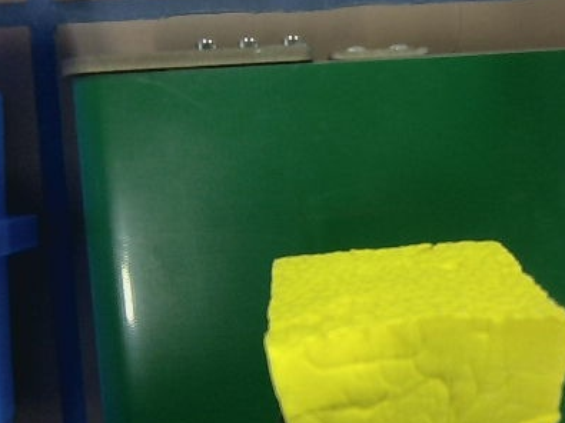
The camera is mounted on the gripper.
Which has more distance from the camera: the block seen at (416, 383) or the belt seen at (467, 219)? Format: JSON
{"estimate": "belt"}
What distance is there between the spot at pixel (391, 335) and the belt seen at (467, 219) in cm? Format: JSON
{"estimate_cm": 10.1}
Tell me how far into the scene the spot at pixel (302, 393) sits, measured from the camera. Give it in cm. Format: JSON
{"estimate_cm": 12.9}
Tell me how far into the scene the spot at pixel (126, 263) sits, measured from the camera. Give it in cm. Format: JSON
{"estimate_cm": 22.2}
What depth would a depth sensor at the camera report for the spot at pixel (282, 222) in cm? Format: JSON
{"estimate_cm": 21.8}
